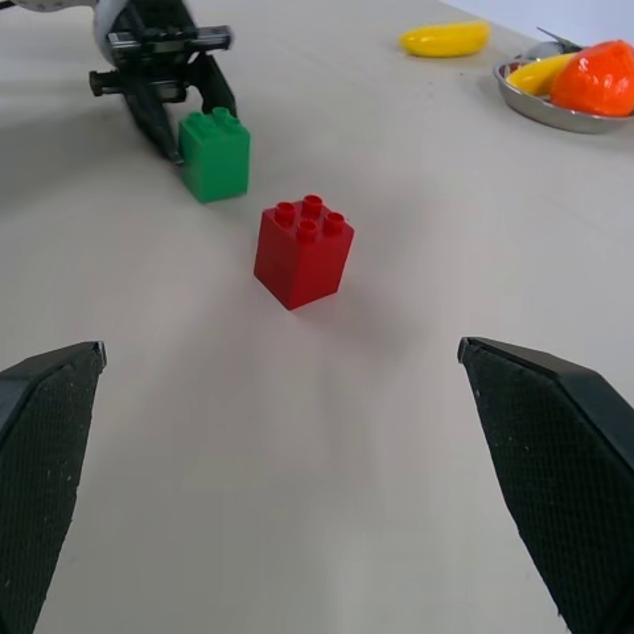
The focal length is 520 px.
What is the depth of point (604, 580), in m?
0.064
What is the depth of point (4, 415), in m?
0.067
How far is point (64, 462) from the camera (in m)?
0.081
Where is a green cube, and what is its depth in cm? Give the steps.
Position in the image: (213, 139)
Opposite edges: (214, 108), (214, 200)
Apparent size = 200 - 108 = 92 px
Real size ≈ 5.0 cm
Depth = focal length · real size / apparent size = 520 · 5.0 / 92 = 28.3 cm
